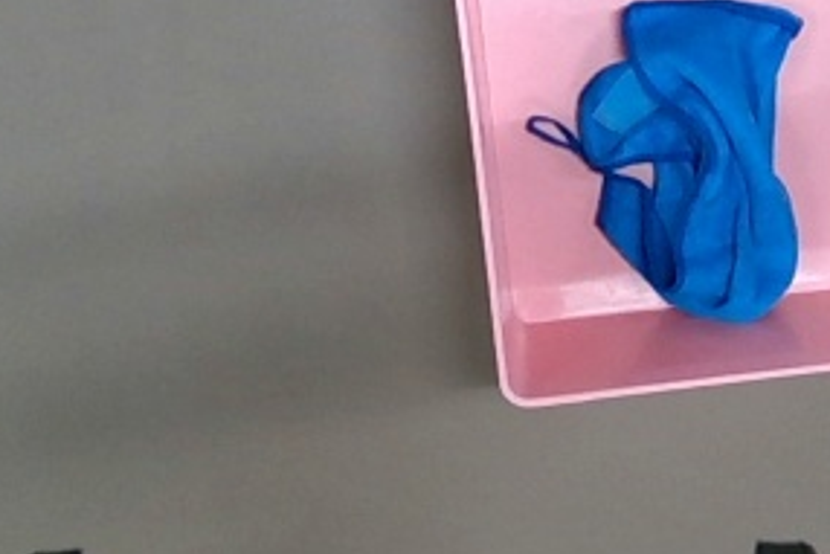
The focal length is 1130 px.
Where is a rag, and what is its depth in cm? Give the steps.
Pixel: (709, 158)
Opposite edges: (663, 296), (666, 0)
Size in the image = sqrt((666 - 663)**2 + (296 - 0)**2) = 296 px
Real size ~ 16.1 cm
Depth = focal length * real size / size in the image = 1130 * 16.1 / 296 = 61.5 cm
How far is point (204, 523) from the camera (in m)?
0.668
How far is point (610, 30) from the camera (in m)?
0.623
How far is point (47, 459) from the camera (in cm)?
65.9
